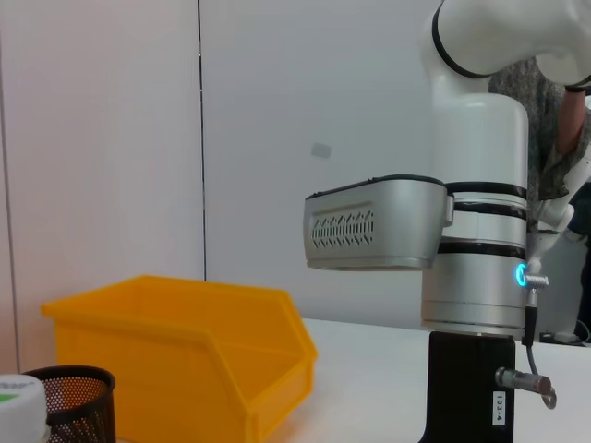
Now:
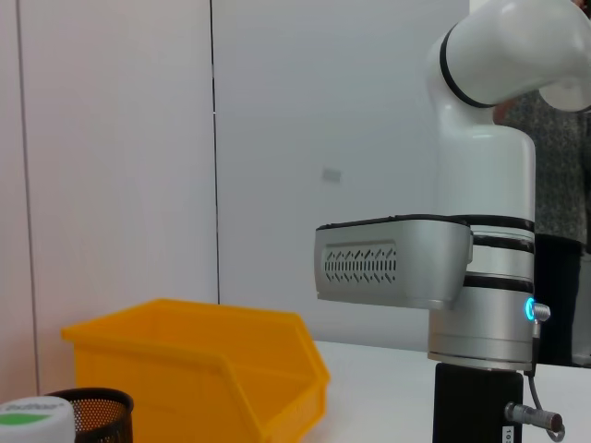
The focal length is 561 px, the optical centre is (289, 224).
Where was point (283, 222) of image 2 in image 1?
[270, 199]
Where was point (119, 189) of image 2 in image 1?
[101, 163]
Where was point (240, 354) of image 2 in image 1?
[226, 331]
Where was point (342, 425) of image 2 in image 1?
[329, 401]
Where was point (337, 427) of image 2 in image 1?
[324, 404]
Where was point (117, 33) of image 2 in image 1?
out of view
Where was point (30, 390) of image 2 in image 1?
[10, 368]
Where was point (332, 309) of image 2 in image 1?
[320, 287]
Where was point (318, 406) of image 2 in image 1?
[305, 383]
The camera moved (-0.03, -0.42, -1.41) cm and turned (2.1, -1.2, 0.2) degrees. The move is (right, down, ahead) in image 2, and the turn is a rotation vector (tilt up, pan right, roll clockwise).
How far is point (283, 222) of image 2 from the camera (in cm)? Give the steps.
Same point in image 1: (270, 199)
Lens distortion: small
Corrected for the turn = (270, 199) rotated by (-2.1, 1.2, -0.2) degrees = (282, 220)
Shift in y = 220 − 222 = -2 px, too small to triangulate
Depth ≈ 92.1 cm
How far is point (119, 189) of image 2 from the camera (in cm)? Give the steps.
Same point in image 1: (101, 163)
Lens distortion: small
Corrected for the turn = (101, 163) rotated by (-2.1, 1.2, -0.2) degrees = (114, 185)
Shift in x = 114 − 119 = -5 px, too small to triangulate
Depth ≈ 70.8 cm
